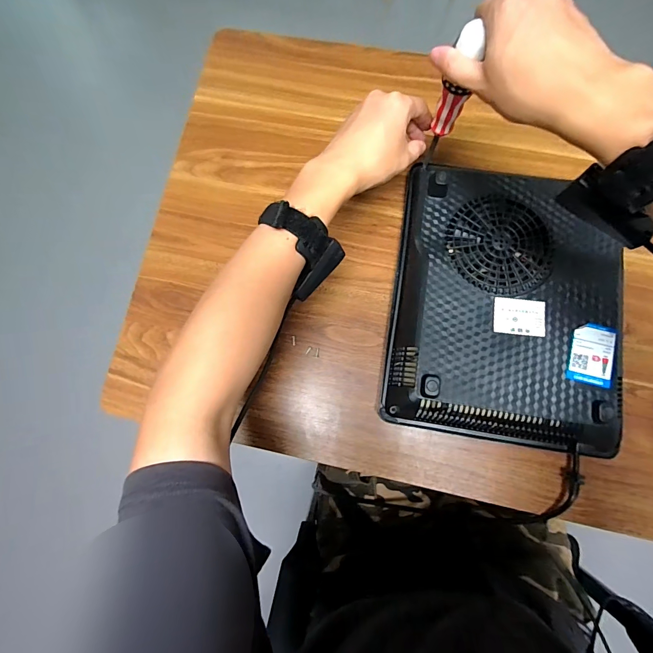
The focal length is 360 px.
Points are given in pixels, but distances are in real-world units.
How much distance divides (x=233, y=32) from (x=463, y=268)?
50.9cm

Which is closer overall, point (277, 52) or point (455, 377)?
point (455, 377)

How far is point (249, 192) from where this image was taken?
1.656 feet

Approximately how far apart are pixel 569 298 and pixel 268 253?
0.342m

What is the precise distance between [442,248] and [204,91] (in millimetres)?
426

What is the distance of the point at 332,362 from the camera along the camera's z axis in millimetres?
458

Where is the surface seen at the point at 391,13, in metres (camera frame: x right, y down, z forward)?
(0.300, -1.438, 1.650)

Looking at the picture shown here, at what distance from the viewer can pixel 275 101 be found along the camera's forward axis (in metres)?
0.533

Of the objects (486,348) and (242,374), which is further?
(486,348)

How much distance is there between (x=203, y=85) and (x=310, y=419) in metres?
0.516

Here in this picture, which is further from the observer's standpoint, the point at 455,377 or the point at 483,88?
the point at 455,377

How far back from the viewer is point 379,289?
47.2 centimetres

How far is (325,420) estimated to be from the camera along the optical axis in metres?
0.447

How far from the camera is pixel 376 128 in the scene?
1.070 ft

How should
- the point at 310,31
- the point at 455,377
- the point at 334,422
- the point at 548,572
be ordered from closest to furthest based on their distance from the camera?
1. the point at 455,377
2. the point at 334,422
3. the point at 548,572
4. the point at 310,31

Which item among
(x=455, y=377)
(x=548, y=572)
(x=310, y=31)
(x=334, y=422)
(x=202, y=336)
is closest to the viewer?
(x=202, y=336)

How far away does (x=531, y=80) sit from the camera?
0.252 metres

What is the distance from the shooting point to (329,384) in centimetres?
45.3

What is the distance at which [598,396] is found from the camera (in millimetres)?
384

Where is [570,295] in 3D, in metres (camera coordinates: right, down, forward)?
(0.275, -0.034, 0.404)

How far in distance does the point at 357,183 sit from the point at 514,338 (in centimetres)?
24.3

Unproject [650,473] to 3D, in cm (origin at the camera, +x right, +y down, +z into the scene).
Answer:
(37.7, 17.1, 41.8)

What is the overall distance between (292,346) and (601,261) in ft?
1.222
